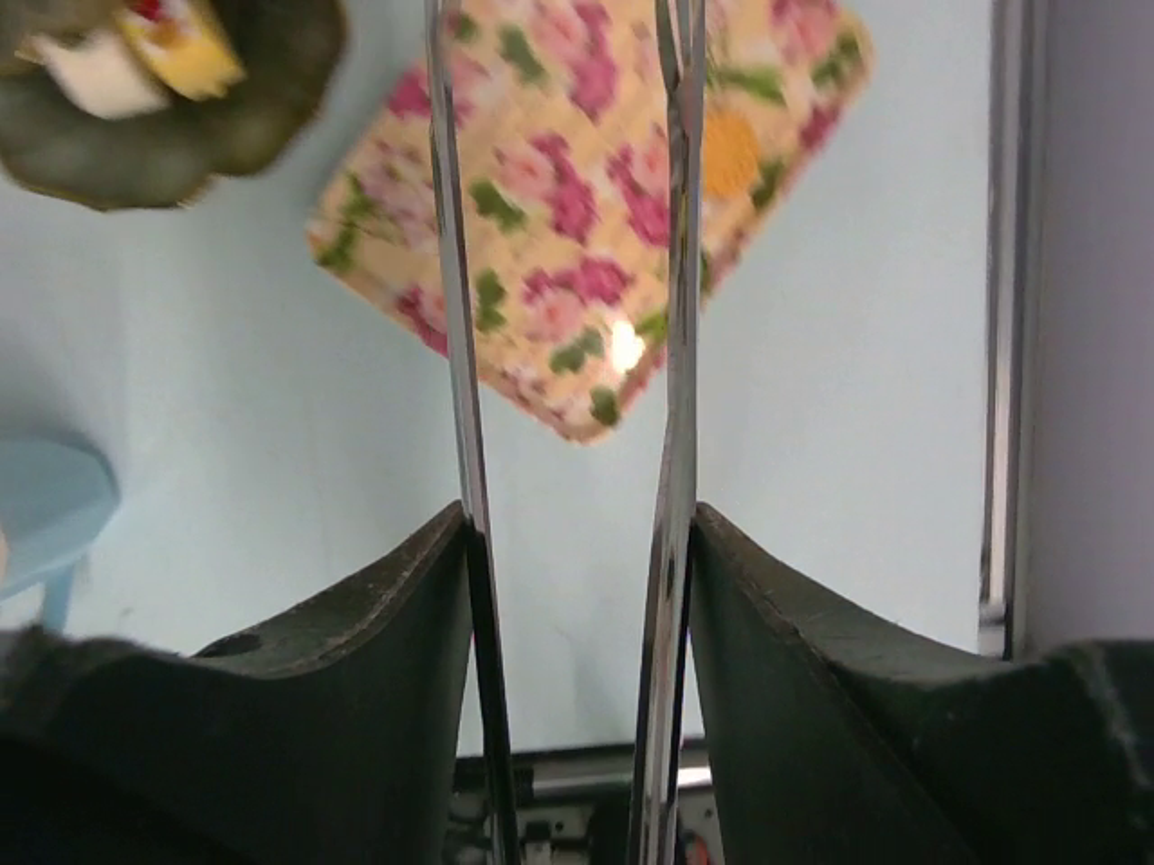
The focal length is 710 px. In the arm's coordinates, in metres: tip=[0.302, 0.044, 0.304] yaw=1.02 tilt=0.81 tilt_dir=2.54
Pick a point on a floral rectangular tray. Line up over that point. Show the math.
Floral rectangular tray: pixel (559, 91)
Spot straight below the gripper: (559, 429)
Gap right in the picture ~ 0.001 m
Gap up in the picture ~ 0.197 m
Picture right, in the arm's axes = (cos(yaw), sin(yaw)) = (cos(1.02), sin(1.02)) = (0.523, 0.852)
Picture up, in the arm's axes = (-sin(yaw), cos(yaw)) = (-0.852, 0.523)
Move = gap right * picture right + gap up * picture up = 0.001 * (0.523, 0.852) + 0.197 * (-0.852, 0.523) = (-0.167, 0.104) m
New position = tip + move = (0.302, 0.044) + (-0.167, 0.104) = (0.135, 0.148) m
Distance to move = sqrt((-0.167)**2 + 0.104**2) = 0.197 m
Lined up before moving (within 0.02 m)? 0.197 >= 0.02, so no
